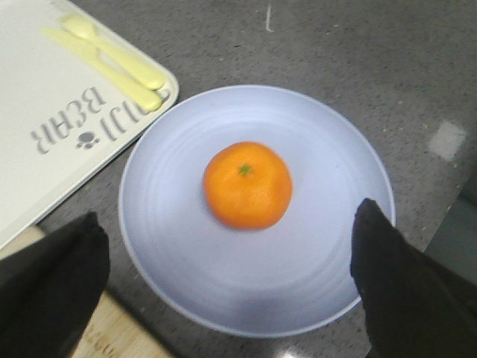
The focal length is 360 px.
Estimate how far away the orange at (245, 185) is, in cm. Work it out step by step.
True size ≈ 6.9 cm
Opposite edges: (203, 185), (291, 185)
Size in pixels = 291 - 203 = 88 px
Distance from the camera = focal length · true size / size in pixels = 360 · 6.9 / 88 = 28.2 cm
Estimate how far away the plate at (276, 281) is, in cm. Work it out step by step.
True size ≈ 21.8 cm
Opposite edges: (201, 324), (304, 95)
Size in pixels = √((304 - 201)² + (324 - 95)²) = 251 px
Distance from the camera = focal length · true size / size in pixels = 360 · 21.8 / 251 = 31.3 cm
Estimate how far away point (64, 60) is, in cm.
39.5
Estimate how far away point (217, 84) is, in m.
0.392
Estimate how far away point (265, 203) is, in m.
0.270
